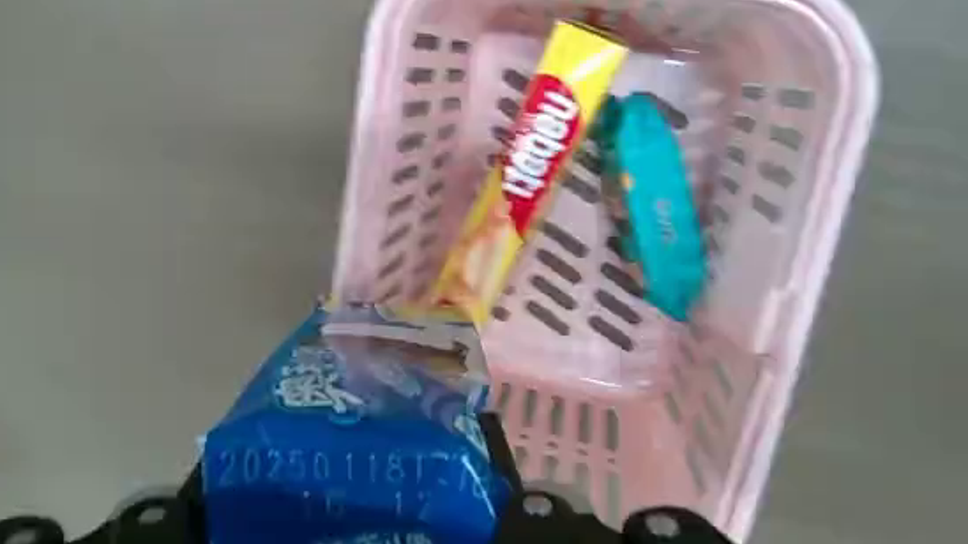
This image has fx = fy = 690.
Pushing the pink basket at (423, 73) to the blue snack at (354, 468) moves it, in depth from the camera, closer
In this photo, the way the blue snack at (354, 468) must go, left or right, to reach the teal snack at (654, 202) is right.
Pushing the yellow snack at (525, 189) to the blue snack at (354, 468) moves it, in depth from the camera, closer
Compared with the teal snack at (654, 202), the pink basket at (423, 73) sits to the left in the photo.
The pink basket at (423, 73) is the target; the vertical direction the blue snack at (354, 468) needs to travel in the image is up.
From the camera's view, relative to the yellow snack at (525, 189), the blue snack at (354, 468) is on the left.
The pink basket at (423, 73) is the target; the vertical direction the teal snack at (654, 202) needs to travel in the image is up.
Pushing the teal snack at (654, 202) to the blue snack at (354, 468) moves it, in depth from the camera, closer
